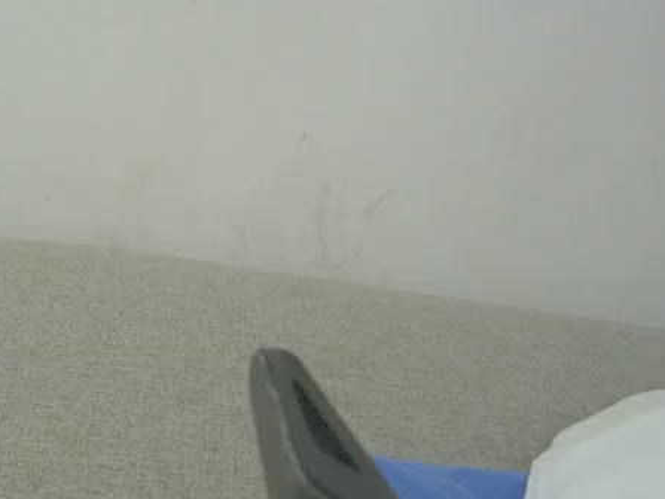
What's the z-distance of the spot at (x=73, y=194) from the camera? Roughly 55 centimetres.
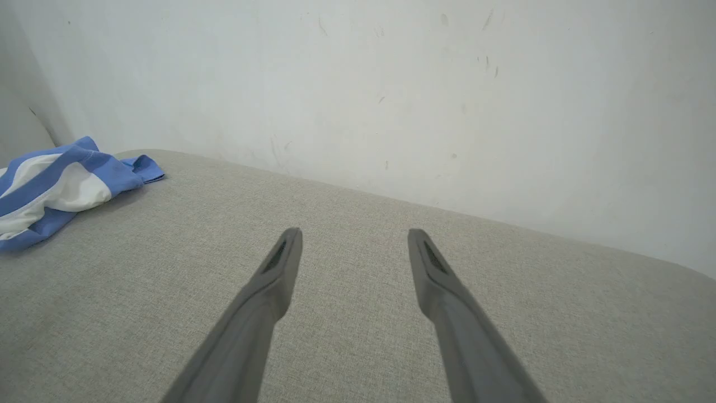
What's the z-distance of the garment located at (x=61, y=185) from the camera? Roughly 31 centimetres.
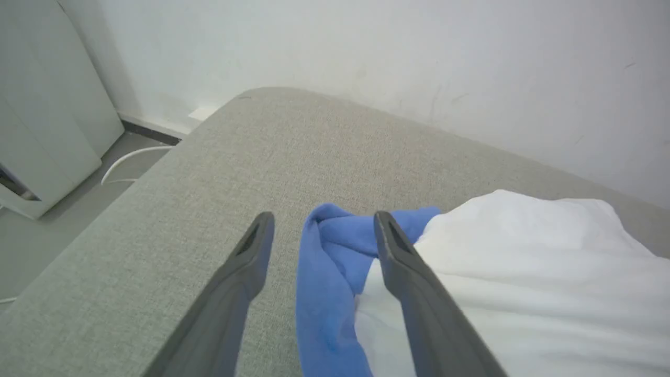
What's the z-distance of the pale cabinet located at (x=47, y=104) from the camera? Roughly 51 centimetres.
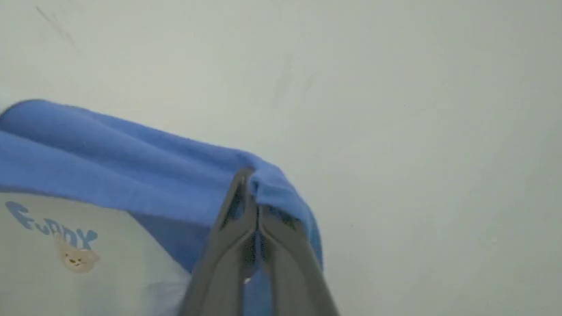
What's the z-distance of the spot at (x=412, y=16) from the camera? Roughly 18 centimetres.
